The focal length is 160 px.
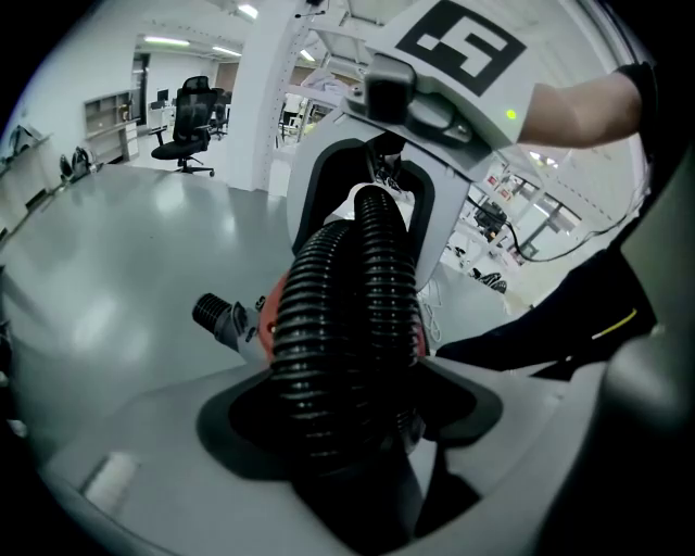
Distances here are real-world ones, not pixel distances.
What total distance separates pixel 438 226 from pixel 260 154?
1257mm

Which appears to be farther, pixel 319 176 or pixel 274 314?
pixel 274 314

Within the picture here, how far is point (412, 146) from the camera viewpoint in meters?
0.100

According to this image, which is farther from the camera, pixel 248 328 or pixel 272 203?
pixel 272 203

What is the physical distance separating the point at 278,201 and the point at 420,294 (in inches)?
45.56

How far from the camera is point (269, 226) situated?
86.0 centimetres

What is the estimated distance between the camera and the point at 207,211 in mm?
751

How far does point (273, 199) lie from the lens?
1023 mm

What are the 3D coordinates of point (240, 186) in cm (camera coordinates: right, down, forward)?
(-80.3, -65.3, 95.2)

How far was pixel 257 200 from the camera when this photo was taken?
0.963 metres

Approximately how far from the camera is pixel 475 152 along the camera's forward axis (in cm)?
8.9

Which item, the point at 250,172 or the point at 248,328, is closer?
the point at 248,328

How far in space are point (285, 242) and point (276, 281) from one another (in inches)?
10.10

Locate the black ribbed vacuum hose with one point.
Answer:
(348,325)

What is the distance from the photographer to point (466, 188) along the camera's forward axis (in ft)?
0.328

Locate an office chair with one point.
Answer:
(196, 119)

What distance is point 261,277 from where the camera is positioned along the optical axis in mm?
663

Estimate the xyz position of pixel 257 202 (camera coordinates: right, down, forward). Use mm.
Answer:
(-630, -498, 949)

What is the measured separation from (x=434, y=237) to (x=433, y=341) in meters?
0.887
